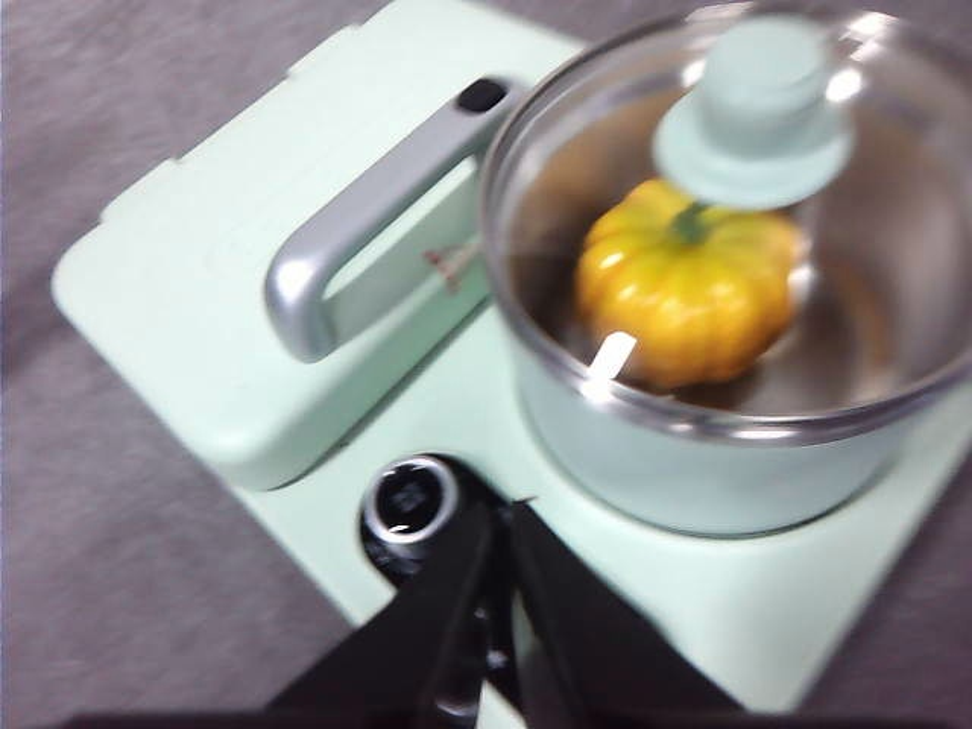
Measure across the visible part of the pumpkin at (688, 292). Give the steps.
Real size ≈ 7.8 cm
Opposite edges: (581, 259), (788, 324)
Size in pixels = √((788 − 581)² + (324 − 259)²) = 217 px
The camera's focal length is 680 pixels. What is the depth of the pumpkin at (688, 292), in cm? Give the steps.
Distance = focal length × real size ÷ size in pixels = 680 × 7.8 ÷ 217 = 24.4 cm
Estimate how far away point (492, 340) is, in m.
0.301
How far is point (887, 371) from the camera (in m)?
0.252
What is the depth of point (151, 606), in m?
0.322
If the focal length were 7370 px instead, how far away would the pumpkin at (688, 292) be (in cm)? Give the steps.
Distance = focal length × real size ÷ size in pixels = 7370 × 7.8 ÷ 217 = 264.9 cm
